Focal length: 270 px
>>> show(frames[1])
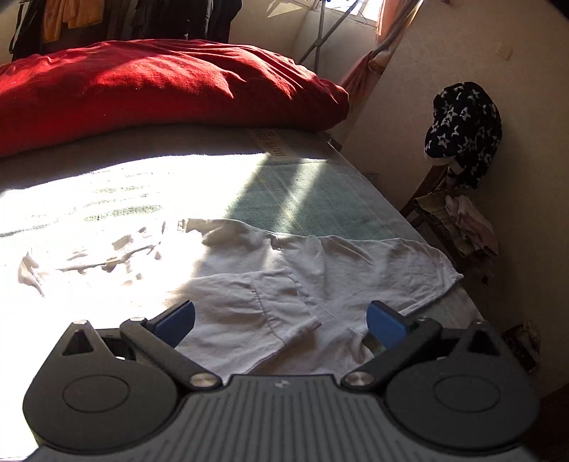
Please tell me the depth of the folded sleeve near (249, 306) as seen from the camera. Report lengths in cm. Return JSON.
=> {"result_cm": 26.4}
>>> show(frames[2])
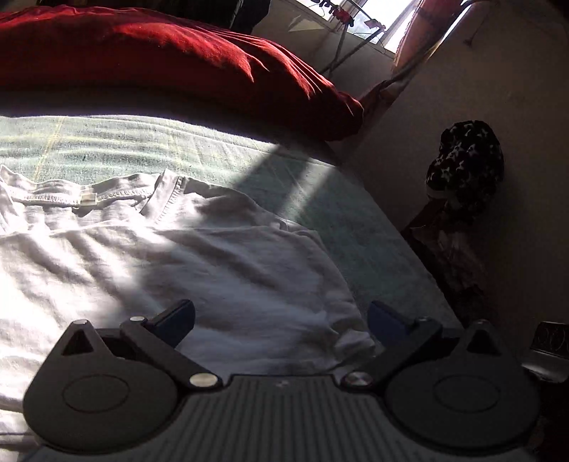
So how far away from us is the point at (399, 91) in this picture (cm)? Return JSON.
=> {"result_cm": 140.4}
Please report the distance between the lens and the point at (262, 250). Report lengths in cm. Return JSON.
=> {"result_cm": 23.6}
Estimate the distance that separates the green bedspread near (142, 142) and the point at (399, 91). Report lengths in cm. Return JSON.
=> {"result_cm": 169.4}
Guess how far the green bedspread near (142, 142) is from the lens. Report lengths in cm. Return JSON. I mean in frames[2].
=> {"result_cm": 26.6}
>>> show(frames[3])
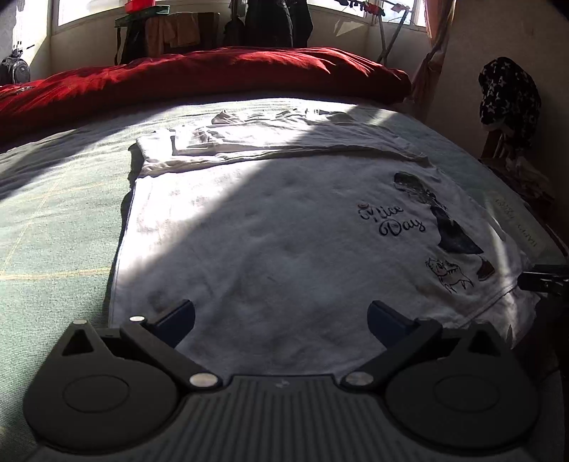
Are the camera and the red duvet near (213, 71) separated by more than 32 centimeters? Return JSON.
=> {"result": true}
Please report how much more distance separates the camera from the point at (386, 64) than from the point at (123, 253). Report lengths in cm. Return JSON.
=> {"result_cm": 176.6}
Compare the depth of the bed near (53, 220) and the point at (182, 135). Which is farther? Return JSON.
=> {"result": "point at (182, 135)"}
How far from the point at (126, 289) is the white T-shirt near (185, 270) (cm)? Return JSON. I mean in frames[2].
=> {"result_cm": 4.6}
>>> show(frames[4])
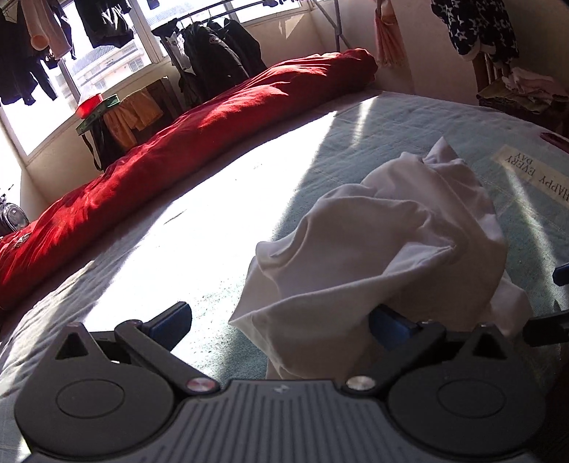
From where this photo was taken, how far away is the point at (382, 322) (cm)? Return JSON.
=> {"result_cm": 11.5}
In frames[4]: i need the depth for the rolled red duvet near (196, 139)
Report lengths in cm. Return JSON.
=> {"result_cm": 67.1}
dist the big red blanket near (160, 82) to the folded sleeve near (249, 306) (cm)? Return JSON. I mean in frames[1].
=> {"result_cm": 41.6}
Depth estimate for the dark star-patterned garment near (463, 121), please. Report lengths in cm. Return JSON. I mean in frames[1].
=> {"result_cm": 73.4}
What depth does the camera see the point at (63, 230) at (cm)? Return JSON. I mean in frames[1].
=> {"result_cm": 23.6}
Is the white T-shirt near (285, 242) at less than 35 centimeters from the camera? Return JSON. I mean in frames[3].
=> {"result": true}
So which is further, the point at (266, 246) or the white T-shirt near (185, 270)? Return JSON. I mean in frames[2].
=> {"result": "point at (266, 246)"}
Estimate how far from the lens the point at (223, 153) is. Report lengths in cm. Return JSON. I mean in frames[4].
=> {"result_cm": 70.8}
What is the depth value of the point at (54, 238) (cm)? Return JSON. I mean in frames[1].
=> {"result_cm": 22.3}
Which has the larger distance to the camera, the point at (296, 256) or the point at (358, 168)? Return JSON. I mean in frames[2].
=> {"result": "point at (358, 168)"}
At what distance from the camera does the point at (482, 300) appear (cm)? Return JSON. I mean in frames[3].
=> {"result_cm": 20.0}
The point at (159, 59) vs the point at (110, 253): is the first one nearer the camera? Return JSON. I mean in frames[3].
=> {"result": false}
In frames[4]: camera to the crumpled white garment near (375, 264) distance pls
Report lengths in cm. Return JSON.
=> {"result_cm": 15.4}
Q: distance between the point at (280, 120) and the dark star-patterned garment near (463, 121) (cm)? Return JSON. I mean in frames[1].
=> {"result_cm": 70.1}
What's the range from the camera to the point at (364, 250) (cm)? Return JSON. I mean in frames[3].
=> {"result_cm": 22.5}
